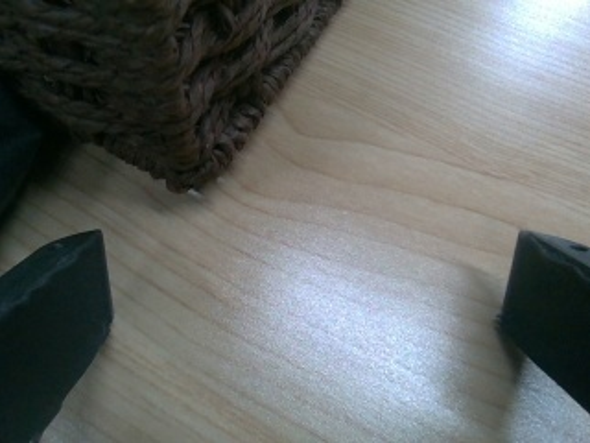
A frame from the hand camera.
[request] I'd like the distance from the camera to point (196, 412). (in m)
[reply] 0.089 m.
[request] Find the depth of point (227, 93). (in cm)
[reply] 10.5 cm.
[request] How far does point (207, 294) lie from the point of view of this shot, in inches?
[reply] 4.0 in.
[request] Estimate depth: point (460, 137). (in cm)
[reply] 12.7 cm.
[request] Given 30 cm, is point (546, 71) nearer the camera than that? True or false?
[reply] True.
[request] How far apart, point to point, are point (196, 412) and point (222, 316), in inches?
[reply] 0.9 in.
